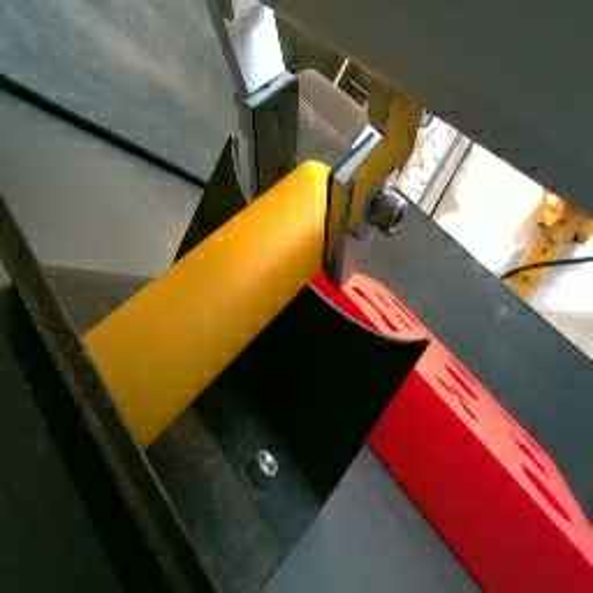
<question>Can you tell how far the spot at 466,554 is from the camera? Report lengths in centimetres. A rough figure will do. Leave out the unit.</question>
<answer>21</answer>
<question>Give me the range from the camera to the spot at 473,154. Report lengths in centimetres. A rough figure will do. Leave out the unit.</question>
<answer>61</answer>
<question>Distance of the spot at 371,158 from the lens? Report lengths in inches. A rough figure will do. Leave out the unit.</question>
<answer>4</answer>
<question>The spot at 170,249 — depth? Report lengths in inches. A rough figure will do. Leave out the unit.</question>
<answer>10</answer>
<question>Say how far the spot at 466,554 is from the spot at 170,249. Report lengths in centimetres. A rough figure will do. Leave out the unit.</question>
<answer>23</answer>
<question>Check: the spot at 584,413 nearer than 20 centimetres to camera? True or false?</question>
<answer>false</answer>
